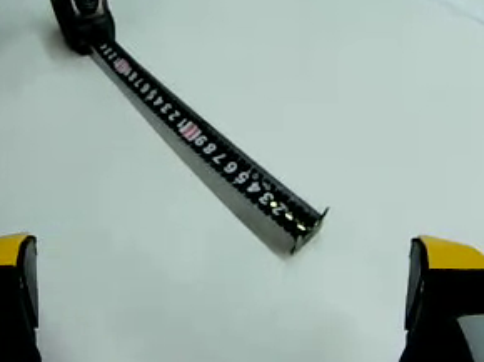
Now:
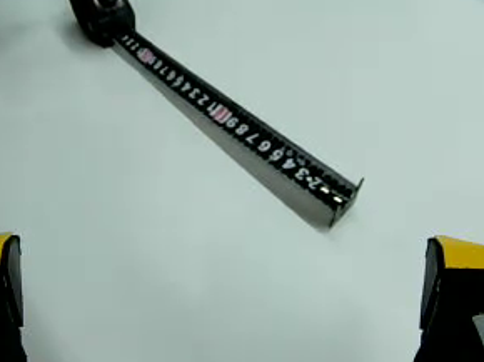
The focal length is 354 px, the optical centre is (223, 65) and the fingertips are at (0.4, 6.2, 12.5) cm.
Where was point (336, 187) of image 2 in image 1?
[300, 214]
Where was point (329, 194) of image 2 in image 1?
[292, 221]
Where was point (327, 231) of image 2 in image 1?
[289, 258]
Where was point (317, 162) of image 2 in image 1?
[283, 187]
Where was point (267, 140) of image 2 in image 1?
[234, 162]
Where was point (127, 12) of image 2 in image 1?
[107, 20]
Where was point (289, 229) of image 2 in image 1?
[250, 253]
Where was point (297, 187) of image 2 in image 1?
[260, 213]
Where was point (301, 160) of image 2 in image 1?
[266, 185]
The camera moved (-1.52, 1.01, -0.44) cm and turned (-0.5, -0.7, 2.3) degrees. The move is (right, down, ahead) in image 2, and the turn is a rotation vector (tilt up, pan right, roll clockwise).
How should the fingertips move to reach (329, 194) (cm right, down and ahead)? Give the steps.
In image 1: (292, 221)
Lens distortion: too large to triangulate
Depth ≈ 17.2 cm
Right of the camera ≈ 5.6 cm
Down from the camera ≈ 6.8 cm
Offset = (right, down, depth) - fingertips = (5.6, 6.8, 17.2) - (0.4, 6.2, 12.5) = (5.2, 0.6, 4.7) cm
Would the fingertips close on that exact spot? no
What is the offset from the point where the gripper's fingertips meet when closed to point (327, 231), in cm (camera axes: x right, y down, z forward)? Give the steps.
In image 1: (289, 258)
Lens distortion: too large to triangulate
Depth ≈ 17.0 cm
Right of the camera ≈ 5.6 cm
Down from the camera ≈ 8.9 cm
Offset = (right, down, depth) - fingertips = (5.6, 8.9, 17.0) - (0.4, 6.2, 12.5) = (5.2, 2.7, 4.5) cm
Would the fingertips close on that exact spot? no
